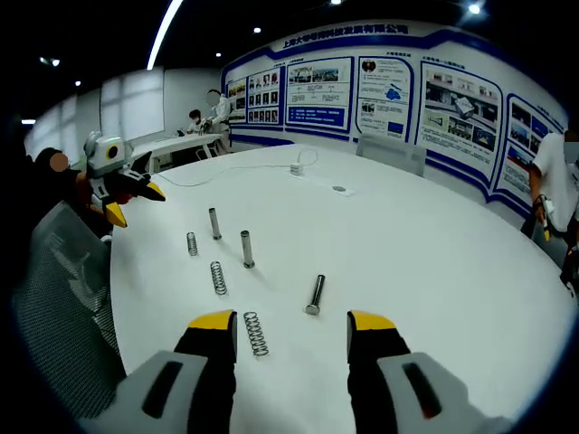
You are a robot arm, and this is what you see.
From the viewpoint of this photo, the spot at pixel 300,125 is 9 ft away.
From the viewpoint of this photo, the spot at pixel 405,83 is 4 ft away.
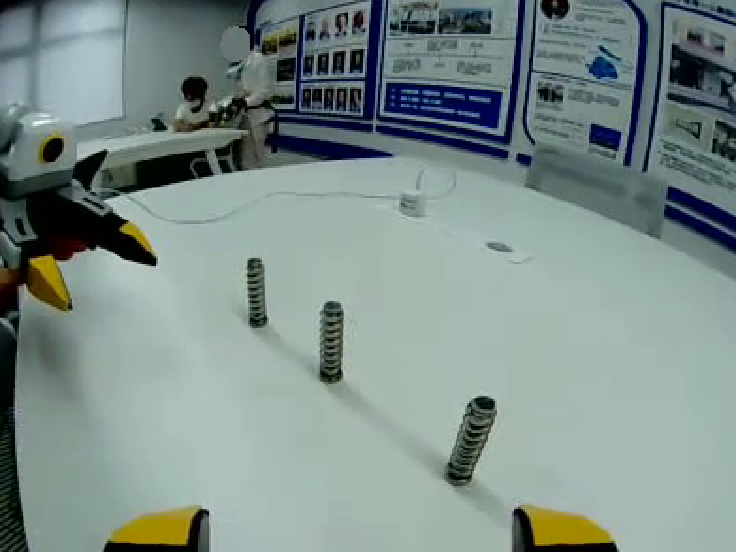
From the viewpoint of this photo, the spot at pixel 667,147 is 5 ft away.
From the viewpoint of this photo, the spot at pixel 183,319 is 1 ft away.
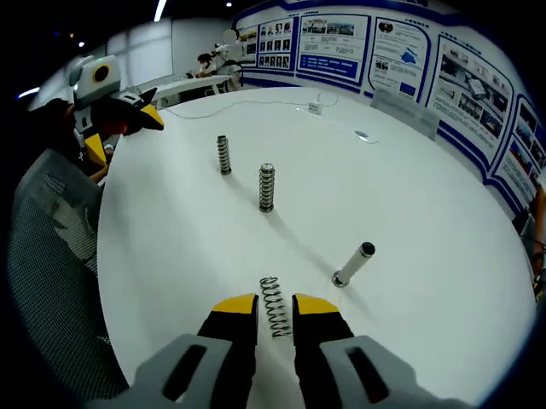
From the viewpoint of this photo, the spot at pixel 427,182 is 1 ft away.
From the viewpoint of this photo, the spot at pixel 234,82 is 7 ft away.
